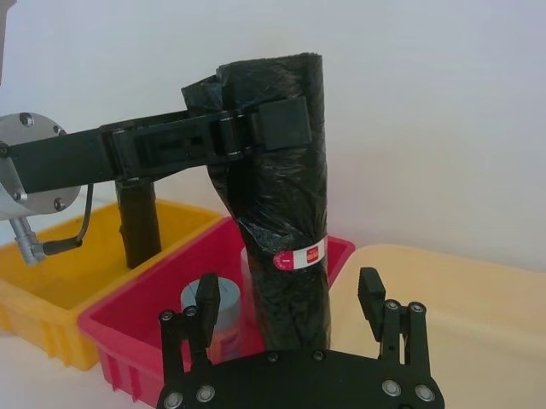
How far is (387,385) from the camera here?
3.90 inches

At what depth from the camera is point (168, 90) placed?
505 millimetres

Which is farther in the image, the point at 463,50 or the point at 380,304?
the point at 463,50

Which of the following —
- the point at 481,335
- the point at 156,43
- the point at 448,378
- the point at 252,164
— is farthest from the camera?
the point at 156,43

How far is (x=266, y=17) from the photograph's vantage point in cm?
41.4

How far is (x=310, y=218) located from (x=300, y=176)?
0.022 metres

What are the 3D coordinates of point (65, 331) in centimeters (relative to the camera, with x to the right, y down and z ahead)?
(-17.7, 10.8, 28.0)

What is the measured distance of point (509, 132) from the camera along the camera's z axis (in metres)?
0.354

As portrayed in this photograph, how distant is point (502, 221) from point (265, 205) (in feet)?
1.189

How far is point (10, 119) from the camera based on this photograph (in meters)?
0.171

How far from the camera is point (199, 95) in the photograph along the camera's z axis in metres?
0.135

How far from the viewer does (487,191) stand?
382 millimetres

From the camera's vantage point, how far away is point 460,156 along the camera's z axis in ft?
1.251

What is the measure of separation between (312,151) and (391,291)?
0.310 metres

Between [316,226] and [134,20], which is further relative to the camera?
[134,20]

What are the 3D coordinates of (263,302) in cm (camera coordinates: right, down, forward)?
(-0.6, 5.0, 17.1)

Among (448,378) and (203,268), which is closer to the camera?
(448,378)

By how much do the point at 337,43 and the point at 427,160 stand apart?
17.5cm

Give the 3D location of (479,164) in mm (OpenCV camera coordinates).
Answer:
(232, -46, 376)

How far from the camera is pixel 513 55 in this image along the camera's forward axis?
0.329 m

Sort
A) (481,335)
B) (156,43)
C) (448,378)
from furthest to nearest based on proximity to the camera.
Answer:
1. (156,43)
2. (481,335)
3. (448,378)

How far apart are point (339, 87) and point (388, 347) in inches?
13.50

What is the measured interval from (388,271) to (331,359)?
11.92 inches
